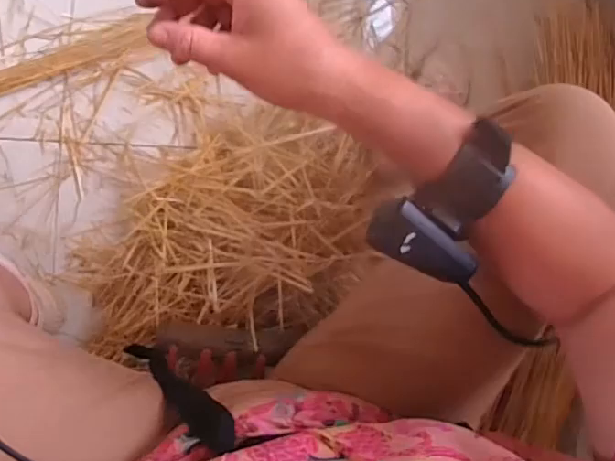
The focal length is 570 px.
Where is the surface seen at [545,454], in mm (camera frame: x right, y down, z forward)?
(146, 133, 294)

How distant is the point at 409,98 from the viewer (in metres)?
0.304

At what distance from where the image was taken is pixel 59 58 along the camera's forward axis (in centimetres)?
69.0

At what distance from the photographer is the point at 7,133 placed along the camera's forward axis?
680mm

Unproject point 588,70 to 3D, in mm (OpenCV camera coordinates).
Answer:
(458, -224, 787)

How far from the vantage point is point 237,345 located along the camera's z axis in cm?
59.0

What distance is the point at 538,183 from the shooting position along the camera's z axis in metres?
0.308

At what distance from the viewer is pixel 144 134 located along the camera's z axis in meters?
0.730

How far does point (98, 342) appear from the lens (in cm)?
67.5

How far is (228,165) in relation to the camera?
2.305ft

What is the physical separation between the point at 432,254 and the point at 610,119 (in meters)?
0.175

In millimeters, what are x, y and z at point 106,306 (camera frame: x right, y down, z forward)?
(-263, 107, 716)

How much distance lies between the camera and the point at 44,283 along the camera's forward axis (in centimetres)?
69.3
